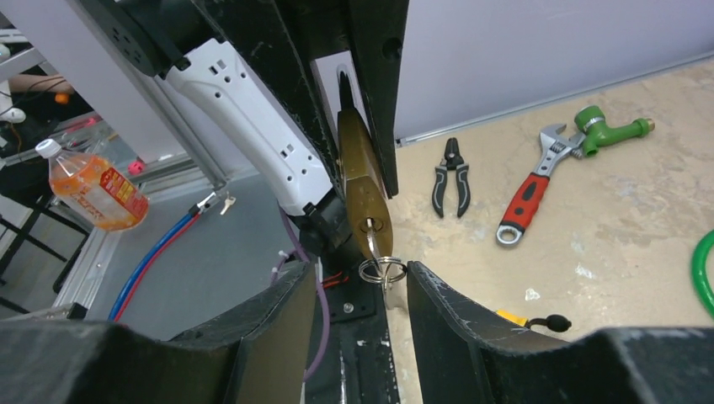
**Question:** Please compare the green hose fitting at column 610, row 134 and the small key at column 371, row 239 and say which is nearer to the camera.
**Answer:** the small key

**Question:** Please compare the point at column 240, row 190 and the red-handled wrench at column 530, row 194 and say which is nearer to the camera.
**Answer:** the red-handled wrench at column 530, row 194

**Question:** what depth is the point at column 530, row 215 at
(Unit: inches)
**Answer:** about 19.6 in

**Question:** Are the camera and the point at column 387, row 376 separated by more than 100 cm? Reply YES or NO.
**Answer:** NO

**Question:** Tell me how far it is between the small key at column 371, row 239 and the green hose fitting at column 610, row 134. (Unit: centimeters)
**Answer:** about 54.9 cm

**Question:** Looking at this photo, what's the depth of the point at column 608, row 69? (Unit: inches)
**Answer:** about 26.9 in

